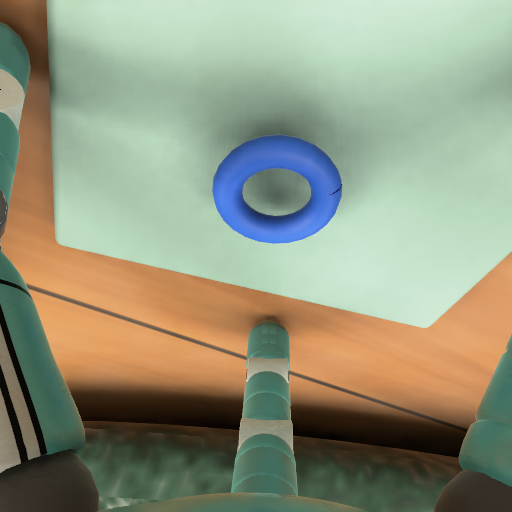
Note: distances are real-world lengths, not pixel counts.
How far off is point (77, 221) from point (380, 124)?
8.5cm

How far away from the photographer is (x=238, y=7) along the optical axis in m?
0.083

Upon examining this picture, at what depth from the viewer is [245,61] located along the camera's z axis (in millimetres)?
90

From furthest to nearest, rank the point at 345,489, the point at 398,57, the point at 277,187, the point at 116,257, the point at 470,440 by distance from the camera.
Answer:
the point at 345,489 → the point at 116,257 → the point at 277,187 → the point at 398,57 → the point at 470,440

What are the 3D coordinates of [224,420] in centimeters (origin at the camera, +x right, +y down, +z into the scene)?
(-1.7, 9.1, 24.2)

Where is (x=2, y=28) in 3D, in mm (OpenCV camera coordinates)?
(-50, -45, 87)

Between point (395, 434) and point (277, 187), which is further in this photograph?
point (395, 434)

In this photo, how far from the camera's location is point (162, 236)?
128mm

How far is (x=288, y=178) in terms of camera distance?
11.1 cm

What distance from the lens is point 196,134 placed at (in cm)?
10.3

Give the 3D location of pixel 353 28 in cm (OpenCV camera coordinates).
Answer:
(1.9, -4.4, 8.4)

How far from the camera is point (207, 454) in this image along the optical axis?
191mm

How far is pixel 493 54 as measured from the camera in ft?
0.285

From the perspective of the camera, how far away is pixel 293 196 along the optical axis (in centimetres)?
11.5

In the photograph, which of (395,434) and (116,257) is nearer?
(116,257)

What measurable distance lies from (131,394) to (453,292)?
0.531ft

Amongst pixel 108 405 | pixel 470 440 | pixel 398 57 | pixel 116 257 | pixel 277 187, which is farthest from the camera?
pixel 108 405

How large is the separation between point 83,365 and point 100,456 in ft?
0.132

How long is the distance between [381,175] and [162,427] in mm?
159

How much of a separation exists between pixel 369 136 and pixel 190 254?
62 mm

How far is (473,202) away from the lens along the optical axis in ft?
0.374

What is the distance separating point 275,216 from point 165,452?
0.132 metres
